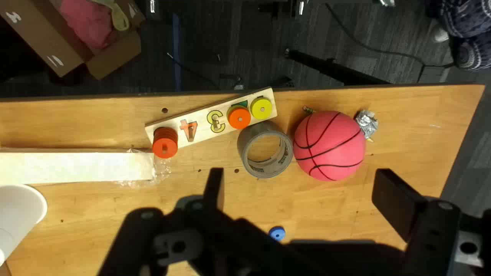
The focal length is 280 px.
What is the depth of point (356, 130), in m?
0.45
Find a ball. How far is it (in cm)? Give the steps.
Pixel: (330, 137)
Endpoints: (293, 146), (365, 146)
Span in pixels = 365 - 293 = 72 px
Real span ≈ 11.5 cm
Distance = focal length × real span / span in pixels = 280 × 11.5 / 72 = 44.7 cm
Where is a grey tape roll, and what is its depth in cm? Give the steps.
Pixel: (266, 169)
Endpoints: (240, 158), (291, 141)
Span in pixels = √((291 - 240)² + (158 - 141)²) = 54 px
Real span ≈ 9.2 cm
Distance = focal length × real span / span in pixels = 280 × 9.2 / 54 = 47.7 cm
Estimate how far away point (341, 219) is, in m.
0.66
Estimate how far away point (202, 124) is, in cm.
46.2
